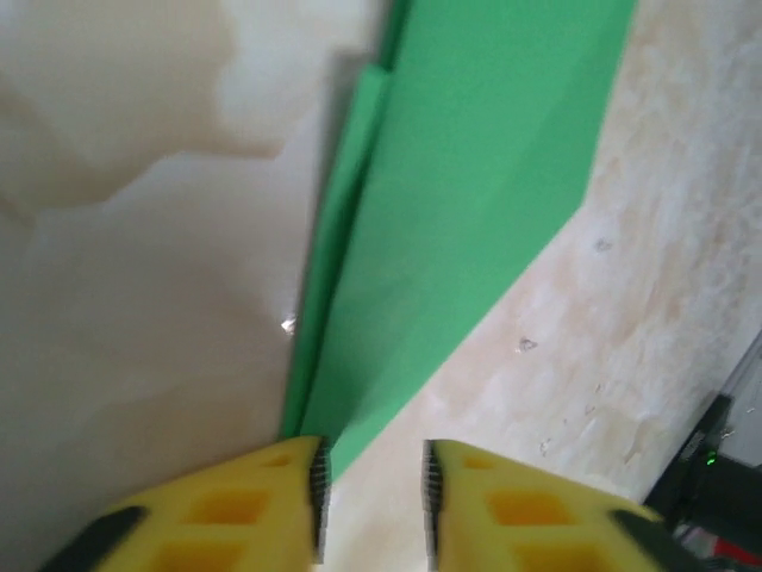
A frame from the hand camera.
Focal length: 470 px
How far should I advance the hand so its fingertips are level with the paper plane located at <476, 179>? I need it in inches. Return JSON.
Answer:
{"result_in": 1.5}
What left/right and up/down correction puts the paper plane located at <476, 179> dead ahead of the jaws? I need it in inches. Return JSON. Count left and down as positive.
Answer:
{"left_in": -0.9, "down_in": -1.9}
